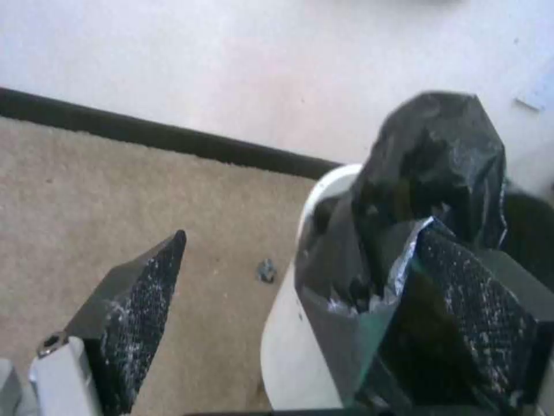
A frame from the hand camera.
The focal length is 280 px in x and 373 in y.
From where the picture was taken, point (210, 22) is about 48.5 centimetres away.
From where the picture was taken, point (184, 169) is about 63.6 centimetres away.
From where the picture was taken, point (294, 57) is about 54.0 centimetres away.
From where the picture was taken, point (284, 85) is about 57.8 centimetres away.
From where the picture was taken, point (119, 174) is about 58.1 centimetres away.
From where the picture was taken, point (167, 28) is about 48.6 centimetres away.
